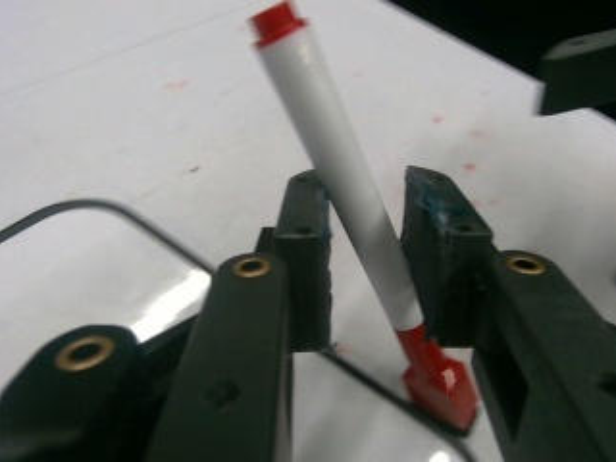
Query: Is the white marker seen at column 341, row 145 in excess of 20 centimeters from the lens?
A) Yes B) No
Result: B
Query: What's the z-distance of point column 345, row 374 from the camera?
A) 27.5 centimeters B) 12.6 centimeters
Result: B
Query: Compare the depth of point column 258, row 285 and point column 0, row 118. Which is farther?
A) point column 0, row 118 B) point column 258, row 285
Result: A
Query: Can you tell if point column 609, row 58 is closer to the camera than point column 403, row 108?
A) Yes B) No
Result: A
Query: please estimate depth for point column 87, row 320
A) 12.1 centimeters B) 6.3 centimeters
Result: A
